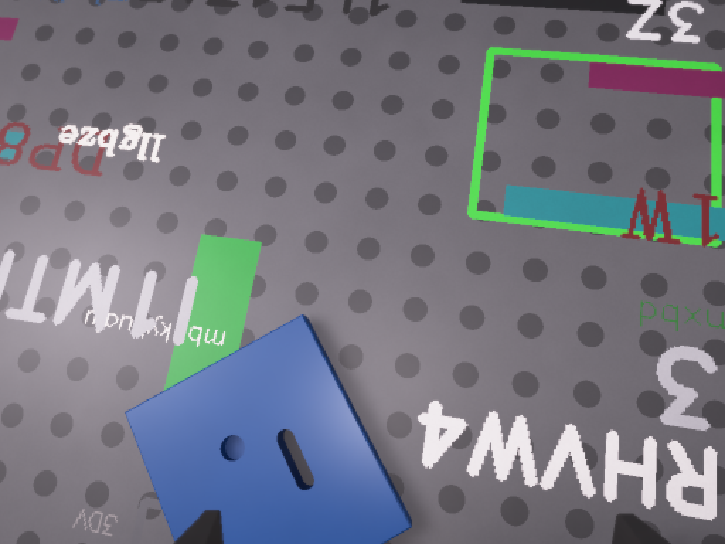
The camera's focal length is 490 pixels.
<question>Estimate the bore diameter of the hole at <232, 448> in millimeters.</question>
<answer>About 8 mm.</answer>
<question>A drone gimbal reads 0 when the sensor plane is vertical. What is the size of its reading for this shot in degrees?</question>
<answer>About 75 degrees.</answer>
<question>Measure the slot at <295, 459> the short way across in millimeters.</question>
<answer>About 6 mm.</answer>
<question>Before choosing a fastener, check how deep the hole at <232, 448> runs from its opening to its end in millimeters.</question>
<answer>About 4 mm.</answer>
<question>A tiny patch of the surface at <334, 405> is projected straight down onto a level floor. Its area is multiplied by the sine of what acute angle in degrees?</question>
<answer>About 90 degrees.</answer>
